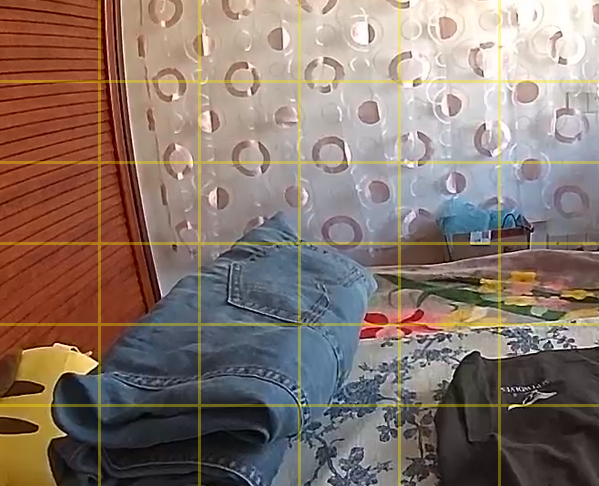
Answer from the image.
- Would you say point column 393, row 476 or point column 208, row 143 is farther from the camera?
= point column 208, row 143
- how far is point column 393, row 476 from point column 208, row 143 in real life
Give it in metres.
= 2.1
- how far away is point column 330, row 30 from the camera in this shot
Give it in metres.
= 2.1
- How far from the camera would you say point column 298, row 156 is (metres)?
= 2.2
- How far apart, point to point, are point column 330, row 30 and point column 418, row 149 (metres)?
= 0.6
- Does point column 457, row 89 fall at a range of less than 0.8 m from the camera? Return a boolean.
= false
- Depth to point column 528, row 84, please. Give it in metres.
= 2.0
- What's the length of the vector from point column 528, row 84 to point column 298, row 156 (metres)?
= 0.9
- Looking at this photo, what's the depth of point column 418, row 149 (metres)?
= 2.2
